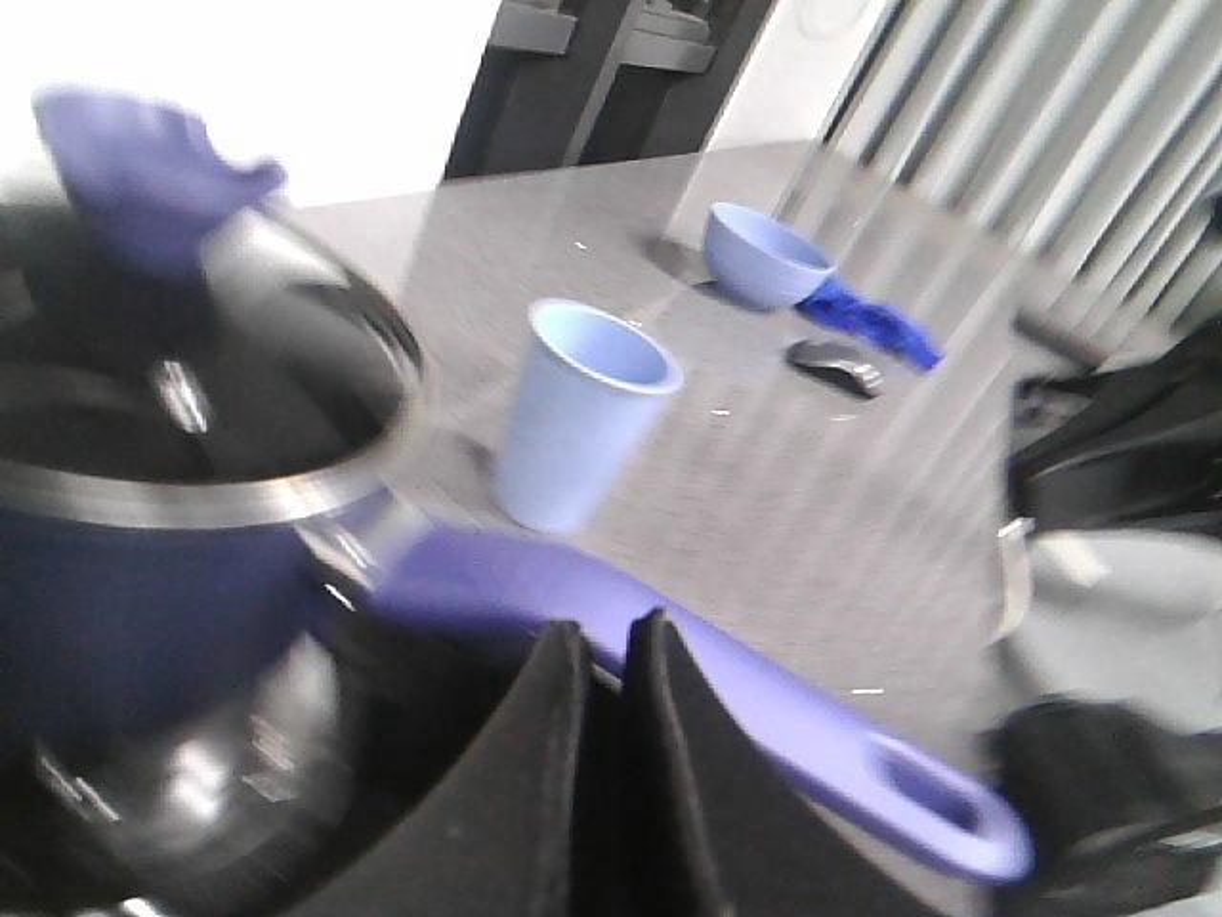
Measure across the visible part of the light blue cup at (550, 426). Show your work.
Physical size ≈ 12.2 cm
Edges: (499, 501), (623, 321)
Size in the image = √((623 − 499)² + (501 − 321)²) = 219 px
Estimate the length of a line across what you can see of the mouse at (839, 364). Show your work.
Physical size ≈ 9.3 cm
Edges: (794, 344), (883, 384)
Size in the image = √((883 − 794)² + (384 − 344)²) = 98 px
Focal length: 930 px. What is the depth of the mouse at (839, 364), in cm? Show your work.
Distance from the camera = focal length × physical size / size in the image = 930 × 9.3 / 98 = 88.3 cm
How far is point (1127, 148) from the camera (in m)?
2.265
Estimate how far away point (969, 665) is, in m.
0.580
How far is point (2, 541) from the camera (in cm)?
19.3
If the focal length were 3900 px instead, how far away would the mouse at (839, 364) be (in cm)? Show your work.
Distance from the camera = focal length × physical size / size in the image = 3900 × 9.3 / 98 = 370.1 cm
